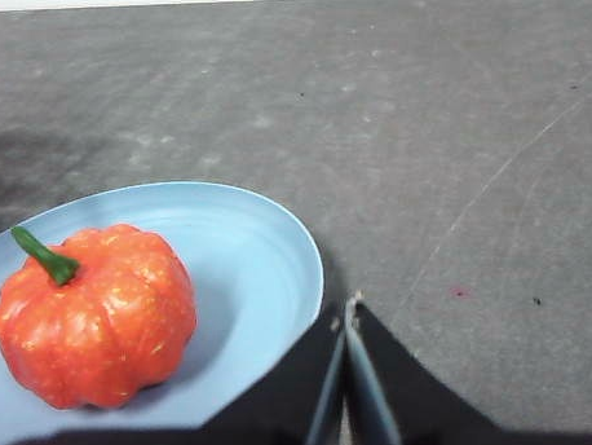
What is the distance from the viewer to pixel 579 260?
297 millimetres

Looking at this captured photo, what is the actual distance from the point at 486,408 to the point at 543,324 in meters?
0.056

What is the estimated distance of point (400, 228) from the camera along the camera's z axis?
1.113ft

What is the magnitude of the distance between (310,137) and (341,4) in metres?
0.336

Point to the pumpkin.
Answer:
(95, 312)

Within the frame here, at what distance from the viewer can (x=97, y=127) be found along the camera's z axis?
49.8 cm

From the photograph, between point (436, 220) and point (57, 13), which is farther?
point (57, 13)

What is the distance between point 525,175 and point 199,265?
0.210m

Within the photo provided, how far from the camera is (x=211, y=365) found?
10.84 inches

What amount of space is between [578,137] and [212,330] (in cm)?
28.0

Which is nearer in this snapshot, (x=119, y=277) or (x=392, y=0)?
(x=119, y=277)

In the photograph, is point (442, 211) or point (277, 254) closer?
point (277, 254)

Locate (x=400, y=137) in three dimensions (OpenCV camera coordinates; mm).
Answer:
(77, -63, 423)

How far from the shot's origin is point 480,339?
10.51 inches

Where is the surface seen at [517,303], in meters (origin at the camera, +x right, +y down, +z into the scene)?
(0.109, 0.040, 0.281)

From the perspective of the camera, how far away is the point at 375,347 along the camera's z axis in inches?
4.08

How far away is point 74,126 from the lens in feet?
1.657

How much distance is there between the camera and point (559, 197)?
1.121 ft
